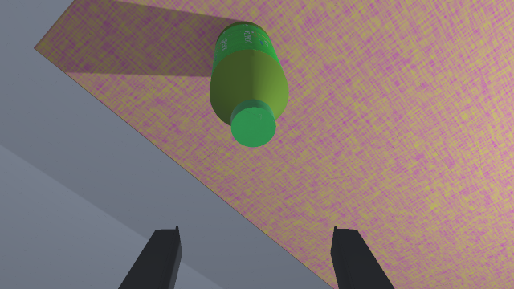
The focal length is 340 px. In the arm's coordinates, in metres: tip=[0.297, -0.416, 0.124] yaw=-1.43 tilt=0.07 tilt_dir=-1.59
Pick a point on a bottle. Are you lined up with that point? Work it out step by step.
Bottle: pixel (247, 83)
Spot straight below the gripper: (245, 112)
Offset right in the image ≈ 0.003 m
Offset up in the image ≈ 0.008 m
Image right, in the arm's axes = (cos(yaw), sin(yaw)) = (cos(-1.43), sin(-1.43)) = (0.140, -0.990)
Image up, in the arm's axes = (-sin(yaw), cos(yaw)) = (0.990, 0.140)
Move = offset right · image right + offset up · image up = 0.003 · (0.140, -0.990) + 0.008 · (0.990, 0.140) = (0.008, -0.002) m
Target = tip + move = (0.297, -0.416) + (0.008, -0.002) = (0.305, -0.418) m
Distance to move = √(0.008² + (-0.002)²) = 0.008 m
Lined up (within 0.02 m)? 0.008 < 0.02, so yes
